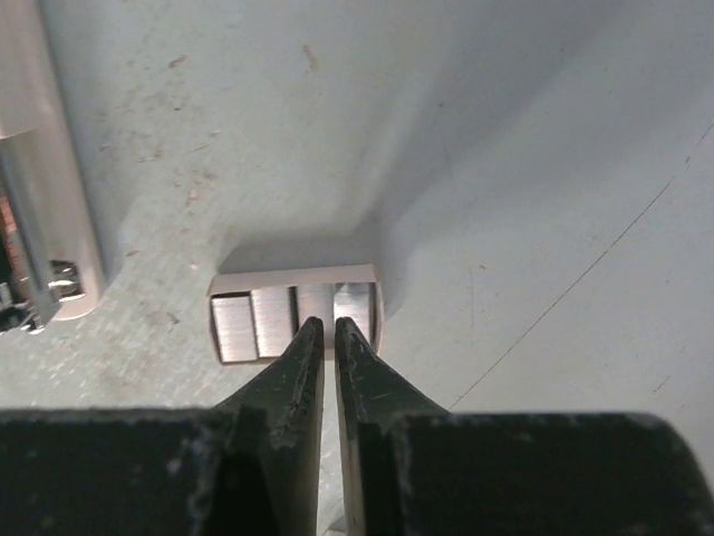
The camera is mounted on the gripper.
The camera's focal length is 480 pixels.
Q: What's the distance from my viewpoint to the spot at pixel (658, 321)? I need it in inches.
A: 7.4 inches
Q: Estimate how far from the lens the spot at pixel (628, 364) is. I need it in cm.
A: 19.7 centimetres
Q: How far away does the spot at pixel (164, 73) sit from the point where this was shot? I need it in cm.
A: 13.1 centimetres
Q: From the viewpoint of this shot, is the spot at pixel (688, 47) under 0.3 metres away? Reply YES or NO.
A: YES
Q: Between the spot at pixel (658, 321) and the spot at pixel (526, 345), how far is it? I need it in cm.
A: 5.1 centimetres
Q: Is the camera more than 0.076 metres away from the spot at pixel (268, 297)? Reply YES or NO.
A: YES
